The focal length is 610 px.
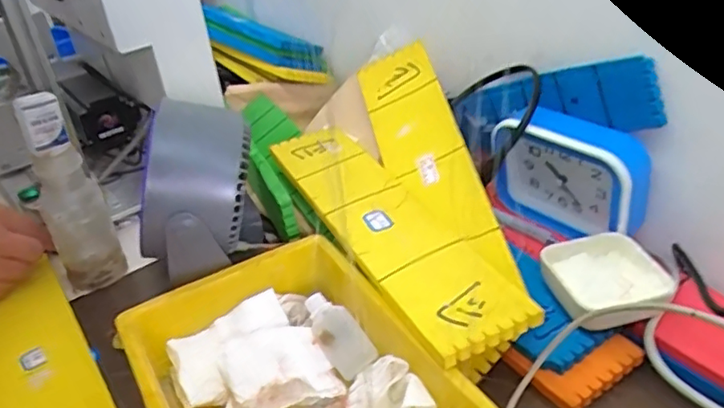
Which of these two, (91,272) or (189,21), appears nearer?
(91,272)

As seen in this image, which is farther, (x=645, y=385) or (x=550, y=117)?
(x=550, y=117)

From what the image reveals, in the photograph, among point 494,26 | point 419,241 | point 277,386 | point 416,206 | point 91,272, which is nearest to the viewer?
point 277,386

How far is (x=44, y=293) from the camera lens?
1.952 feet

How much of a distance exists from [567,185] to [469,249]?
14.2 cm

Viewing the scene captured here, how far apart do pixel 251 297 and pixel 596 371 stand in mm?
278

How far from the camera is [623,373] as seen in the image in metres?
0.457

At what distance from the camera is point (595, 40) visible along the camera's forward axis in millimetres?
1001

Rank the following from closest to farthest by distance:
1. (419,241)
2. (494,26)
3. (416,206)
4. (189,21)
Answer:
(419,241), (416,206), (189,21), (494,26)

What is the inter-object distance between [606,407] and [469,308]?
132 mm

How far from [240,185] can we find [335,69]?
0.411 metres

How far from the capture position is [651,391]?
45.1 cm

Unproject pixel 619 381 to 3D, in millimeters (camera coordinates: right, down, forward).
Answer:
(194, 134, 458)

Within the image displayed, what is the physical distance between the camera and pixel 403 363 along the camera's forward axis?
0.420 meters

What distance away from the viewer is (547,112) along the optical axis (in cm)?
57.0

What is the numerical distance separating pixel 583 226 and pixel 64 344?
488 millimetres

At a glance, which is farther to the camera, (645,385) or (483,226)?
(483,226)

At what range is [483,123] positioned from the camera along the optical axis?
2.134 ft

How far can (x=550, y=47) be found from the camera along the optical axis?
3.306 ft

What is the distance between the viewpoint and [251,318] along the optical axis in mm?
498

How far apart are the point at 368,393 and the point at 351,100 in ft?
1.370

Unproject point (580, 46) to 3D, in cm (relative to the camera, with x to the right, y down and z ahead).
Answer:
(36.2, -26.0, 100.5)

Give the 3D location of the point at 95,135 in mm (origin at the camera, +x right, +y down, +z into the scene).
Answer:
(-336, -86, 764)
